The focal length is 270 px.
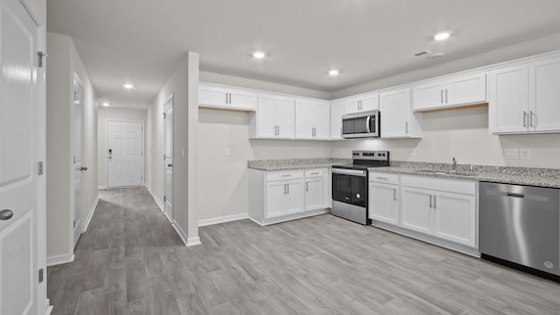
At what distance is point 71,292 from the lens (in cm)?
239

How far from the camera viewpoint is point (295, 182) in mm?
4558

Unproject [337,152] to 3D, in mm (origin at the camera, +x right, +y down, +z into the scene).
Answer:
(1189, -114, 5634)

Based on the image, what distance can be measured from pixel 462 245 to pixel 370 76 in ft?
9.41

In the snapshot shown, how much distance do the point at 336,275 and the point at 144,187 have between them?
7.15 m

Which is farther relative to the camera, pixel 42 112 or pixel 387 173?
pixel 387 173

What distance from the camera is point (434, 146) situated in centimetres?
398

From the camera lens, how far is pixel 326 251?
3230 mm

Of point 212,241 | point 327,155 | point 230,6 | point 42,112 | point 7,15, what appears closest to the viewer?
point 7,15

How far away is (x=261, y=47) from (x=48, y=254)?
10.6 ft

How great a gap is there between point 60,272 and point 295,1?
11.0 ft

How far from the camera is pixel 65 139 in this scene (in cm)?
294

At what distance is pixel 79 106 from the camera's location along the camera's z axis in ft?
12.0

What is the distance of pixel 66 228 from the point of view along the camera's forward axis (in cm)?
299

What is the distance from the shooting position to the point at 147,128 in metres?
8.02

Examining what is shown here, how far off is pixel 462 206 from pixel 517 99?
4.30 ft

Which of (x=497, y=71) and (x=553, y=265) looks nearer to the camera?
(x=553, y=265)

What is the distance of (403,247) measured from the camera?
3.34 metres

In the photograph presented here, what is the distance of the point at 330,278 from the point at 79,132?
360cm

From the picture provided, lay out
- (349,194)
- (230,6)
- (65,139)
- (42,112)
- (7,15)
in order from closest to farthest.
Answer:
1. (7,15)
2. (42,112)
3. (230,6)
4. (65,139)
5. (349,194)

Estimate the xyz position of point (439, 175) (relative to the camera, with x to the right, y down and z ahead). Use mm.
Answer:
(1946, 220, 3307)

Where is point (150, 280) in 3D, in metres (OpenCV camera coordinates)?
(-1.20, 1.14, 2.60)

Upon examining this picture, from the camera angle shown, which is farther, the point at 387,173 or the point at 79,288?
the point at 387,173
